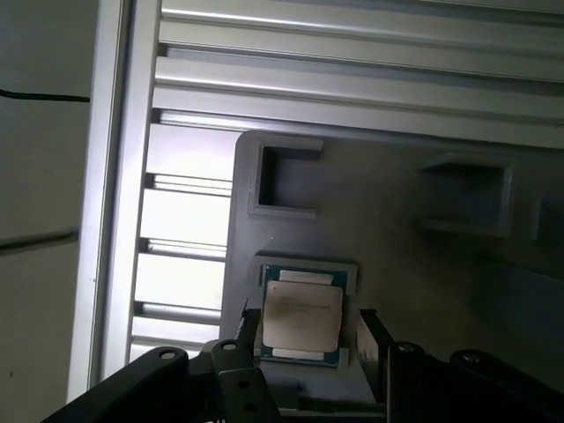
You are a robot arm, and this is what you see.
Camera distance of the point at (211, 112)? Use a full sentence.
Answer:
The point at (211, 112) lies at roughly 20.9 centimeters from the camera.
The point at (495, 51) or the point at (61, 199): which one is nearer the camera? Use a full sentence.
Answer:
Between the point at (495, 51) and the point at (61, 199), the one closer to the camera is the point at (495, 51).
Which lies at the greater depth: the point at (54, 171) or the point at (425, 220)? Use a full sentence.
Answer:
Checking the point at (54, 171) against the point at (425, 220), the farther from the camera turns out to be the point at (54, 171).
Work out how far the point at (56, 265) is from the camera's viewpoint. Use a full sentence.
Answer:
The distance between the camera and the point at (56, 265) comes out to 105.9 centimeters.
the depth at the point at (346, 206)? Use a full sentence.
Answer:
The distance between the camera and the point at (346, 206) comes out to 20.3 centimeters.
